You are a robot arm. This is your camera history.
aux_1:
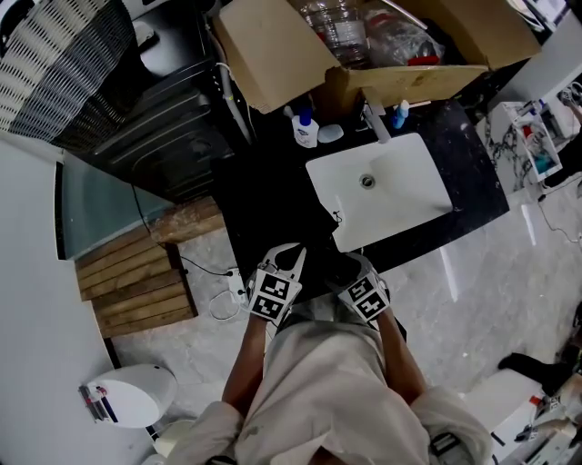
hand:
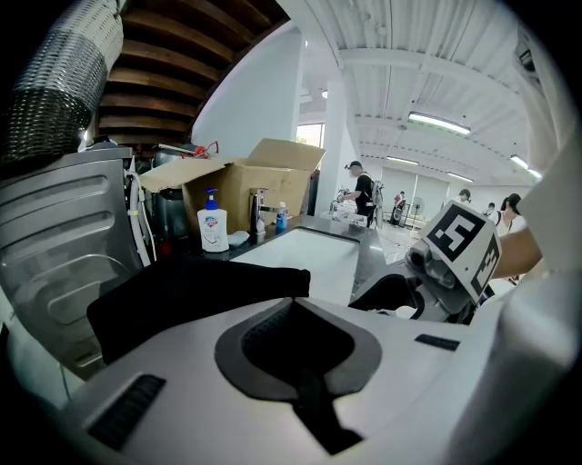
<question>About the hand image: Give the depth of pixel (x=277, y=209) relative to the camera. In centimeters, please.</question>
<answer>approx. 44.7 cm</answer>
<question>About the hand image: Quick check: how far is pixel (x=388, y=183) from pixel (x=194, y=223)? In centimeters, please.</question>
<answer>approx. 558.8 cm</answer>
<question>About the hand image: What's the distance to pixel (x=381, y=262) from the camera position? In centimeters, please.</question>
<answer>approx. 38.1 cm</answer>
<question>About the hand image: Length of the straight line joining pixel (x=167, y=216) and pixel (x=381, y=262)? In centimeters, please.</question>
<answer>approx. 147.8 cm</answer>
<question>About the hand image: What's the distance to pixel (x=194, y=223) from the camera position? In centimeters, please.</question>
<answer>approx. 65.4 cm</answer>
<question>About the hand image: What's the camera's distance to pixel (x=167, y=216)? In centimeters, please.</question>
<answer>approx. 93.9 cm</answer>
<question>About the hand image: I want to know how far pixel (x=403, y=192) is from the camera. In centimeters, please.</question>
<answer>approx. 384.4 cm</answer>
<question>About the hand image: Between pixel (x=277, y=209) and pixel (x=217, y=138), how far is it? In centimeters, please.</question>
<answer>approx. 152.9 cm</answer>
